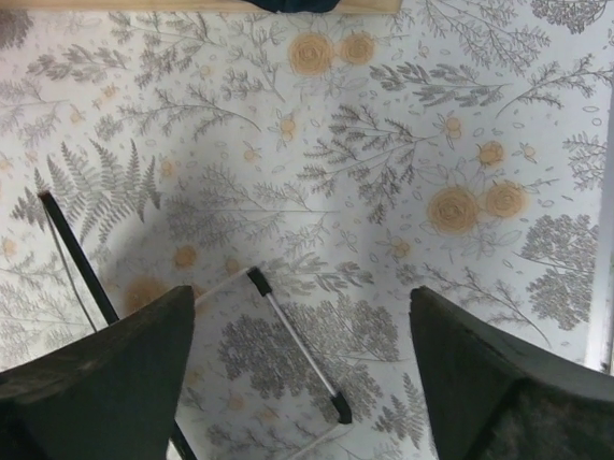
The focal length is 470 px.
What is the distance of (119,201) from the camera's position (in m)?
0.422

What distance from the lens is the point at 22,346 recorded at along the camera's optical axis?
1.411ft

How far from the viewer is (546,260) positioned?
1.185ft

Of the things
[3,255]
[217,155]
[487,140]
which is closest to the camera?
[487,140]

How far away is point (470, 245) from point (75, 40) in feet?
1.322

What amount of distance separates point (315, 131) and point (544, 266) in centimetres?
21.2

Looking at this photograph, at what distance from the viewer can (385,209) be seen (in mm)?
383

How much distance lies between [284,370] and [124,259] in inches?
6.87

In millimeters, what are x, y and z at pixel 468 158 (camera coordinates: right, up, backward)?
(129, 57, -375)

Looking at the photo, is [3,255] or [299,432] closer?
[299,432]

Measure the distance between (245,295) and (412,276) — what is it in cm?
14.0

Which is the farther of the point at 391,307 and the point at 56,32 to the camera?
the point at 56,32

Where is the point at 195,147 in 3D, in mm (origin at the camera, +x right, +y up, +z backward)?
(-99, 73, -413)

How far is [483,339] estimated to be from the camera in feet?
0.319

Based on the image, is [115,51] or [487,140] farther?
[115,51]

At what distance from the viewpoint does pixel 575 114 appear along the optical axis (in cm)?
36.4

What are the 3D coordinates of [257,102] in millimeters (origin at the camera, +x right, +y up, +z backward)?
(-43, 110, -406)

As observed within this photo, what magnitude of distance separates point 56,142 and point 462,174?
0.368 metres

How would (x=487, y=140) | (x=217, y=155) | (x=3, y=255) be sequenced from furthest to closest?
1. (x=3, y=255)
2. (x=217, y=155)
3. (x=487, y=140)

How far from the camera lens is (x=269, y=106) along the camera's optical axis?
404 mm

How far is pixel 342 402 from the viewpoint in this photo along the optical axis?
367mm

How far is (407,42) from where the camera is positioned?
38.8 centimetres

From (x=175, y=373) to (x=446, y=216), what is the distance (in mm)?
294
